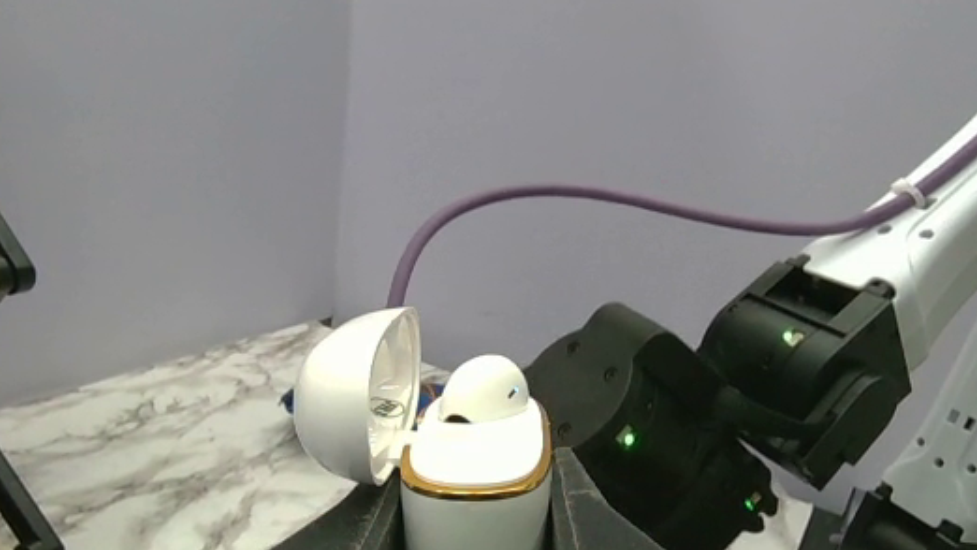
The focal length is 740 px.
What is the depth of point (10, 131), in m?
0.646
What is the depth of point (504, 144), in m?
0.883
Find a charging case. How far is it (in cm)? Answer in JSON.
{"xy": [476, 479], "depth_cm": 10.7}
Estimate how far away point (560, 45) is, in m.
0.814
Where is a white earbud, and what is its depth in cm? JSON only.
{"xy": [487, 386], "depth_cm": 12.9}
